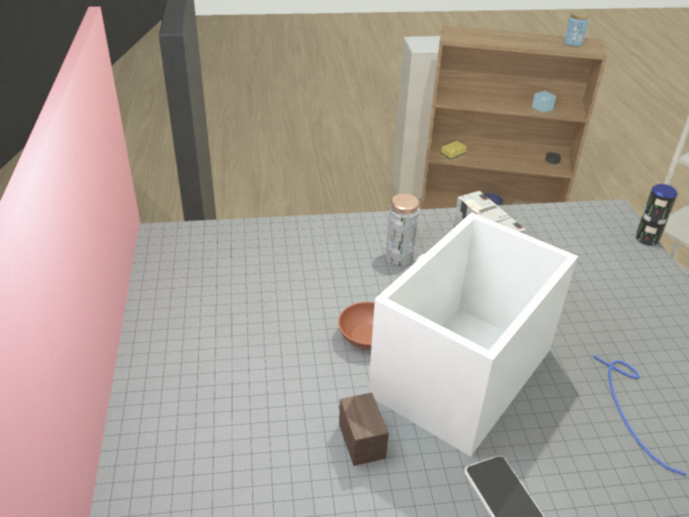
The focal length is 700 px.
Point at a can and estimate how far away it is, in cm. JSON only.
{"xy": [656, 214], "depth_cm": 151.2}
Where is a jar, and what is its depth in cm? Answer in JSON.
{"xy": [402, 229], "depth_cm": 141.7}
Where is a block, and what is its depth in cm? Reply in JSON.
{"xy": [363, 428], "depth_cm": 106.6}
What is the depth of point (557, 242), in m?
1.565
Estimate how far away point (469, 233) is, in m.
1.255
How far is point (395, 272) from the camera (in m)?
1.466
